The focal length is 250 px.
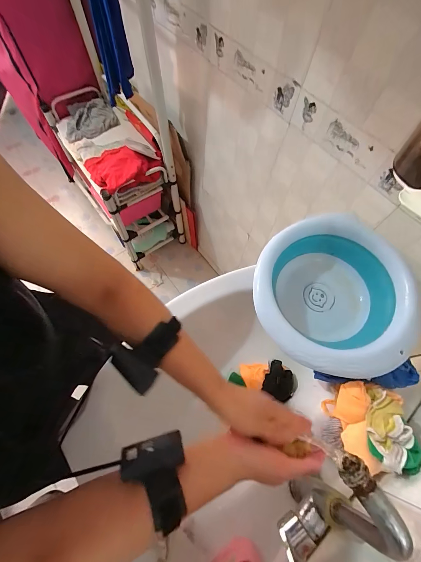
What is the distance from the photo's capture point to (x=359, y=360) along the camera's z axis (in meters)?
0.43

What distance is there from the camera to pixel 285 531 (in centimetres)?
34.5

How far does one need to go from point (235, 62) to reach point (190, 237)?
0.90m

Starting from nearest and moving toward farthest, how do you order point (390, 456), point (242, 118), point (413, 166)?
point (413, 166) → point (390, 456) → point (242, 118)

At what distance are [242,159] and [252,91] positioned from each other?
0.20 meters

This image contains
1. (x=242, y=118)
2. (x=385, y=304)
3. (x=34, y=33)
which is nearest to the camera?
(x=385, y=304)

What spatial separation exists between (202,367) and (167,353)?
0.05 metres

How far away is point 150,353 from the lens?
1.120 ft

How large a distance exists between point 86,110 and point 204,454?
1339 mm

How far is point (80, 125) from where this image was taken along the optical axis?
1.11 meters

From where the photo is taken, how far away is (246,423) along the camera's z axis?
32.6 centimetres

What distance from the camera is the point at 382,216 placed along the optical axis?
20.53 inches

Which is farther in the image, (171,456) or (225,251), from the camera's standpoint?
(225,251)

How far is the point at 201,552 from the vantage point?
0.38 metres

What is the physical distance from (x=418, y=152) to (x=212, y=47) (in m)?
0.57

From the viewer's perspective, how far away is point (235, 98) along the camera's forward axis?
2.215 ft

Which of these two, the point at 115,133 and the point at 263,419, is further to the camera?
the point at 115,133

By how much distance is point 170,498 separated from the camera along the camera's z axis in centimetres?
27.7

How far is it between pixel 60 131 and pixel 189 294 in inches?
42.04

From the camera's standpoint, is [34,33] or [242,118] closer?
[242,118]

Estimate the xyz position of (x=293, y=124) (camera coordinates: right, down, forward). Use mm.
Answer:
(187, -353, 576)

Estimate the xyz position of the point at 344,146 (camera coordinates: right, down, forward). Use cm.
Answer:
(27.2, -27.4, 51.7)

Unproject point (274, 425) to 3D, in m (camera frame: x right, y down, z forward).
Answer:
(0.085, 0.192, 0.338)
